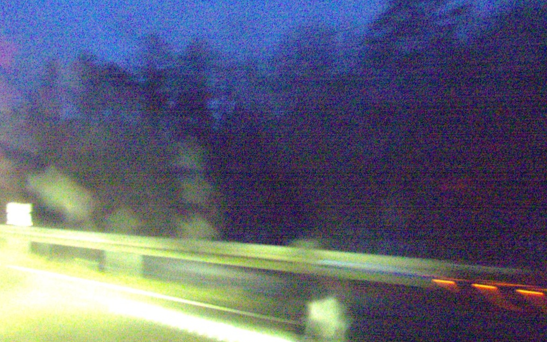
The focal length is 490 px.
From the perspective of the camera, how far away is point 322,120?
131 feet

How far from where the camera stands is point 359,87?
1545 inches

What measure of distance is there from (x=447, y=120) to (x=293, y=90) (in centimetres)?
1416

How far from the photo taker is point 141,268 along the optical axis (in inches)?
1248

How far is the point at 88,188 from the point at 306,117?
32.7m

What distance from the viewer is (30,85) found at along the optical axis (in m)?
48.0

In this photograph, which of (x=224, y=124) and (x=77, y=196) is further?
(x=77, y=196)

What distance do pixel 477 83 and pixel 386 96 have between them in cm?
951

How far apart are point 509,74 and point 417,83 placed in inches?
235

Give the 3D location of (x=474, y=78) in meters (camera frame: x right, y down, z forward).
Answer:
(12.89, -5.80, 33.64)

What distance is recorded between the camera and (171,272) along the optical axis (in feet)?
97.1

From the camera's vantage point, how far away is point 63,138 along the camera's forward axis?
61.7 metres

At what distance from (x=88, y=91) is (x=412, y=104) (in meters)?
32.0

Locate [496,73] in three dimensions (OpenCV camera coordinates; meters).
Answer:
(15.31, -6.56, 36.07)

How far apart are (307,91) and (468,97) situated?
10986 millimetres

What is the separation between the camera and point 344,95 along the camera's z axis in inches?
1589

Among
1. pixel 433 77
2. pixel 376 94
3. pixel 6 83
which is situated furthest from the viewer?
pixel 6 83

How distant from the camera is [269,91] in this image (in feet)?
117

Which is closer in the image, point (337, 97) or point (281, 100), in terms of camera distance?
point (281, 100)

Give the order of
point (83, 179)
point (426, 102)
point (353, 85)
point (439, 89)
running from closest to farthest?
point (439, 89), point (426, 102), point (353, 85), point (83, 179)

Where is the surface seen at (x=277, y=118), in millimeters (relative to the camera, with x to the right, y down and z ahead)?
(254, -4278, 41869)

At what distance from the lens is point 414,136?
35785mm

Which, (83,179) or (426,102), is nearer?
(426,102)
